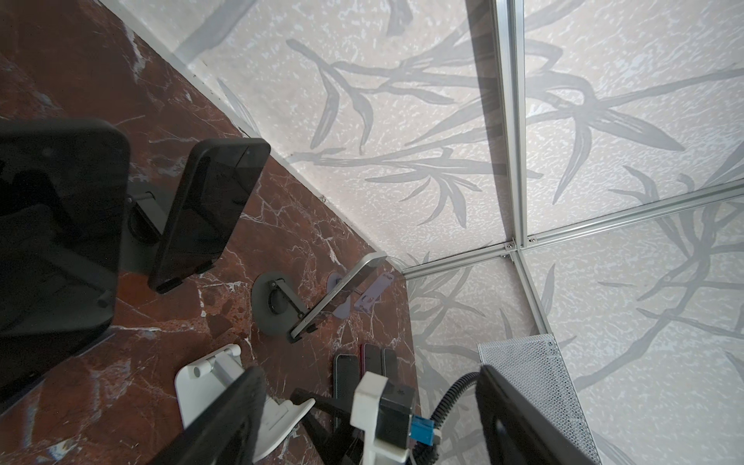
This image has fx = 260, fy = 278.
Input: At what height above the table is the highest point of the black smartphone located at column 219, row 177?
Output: 0.146 metres
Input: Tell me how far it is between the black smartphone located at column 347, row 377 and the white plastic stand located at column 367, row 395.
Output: 0.288 metres
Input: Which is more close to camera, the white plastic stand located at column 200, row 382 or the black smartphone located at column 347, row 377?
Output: the white plastic stand
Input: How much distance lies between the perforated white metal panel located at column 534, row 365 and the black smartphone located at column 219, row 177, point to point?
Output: 0.777 metres
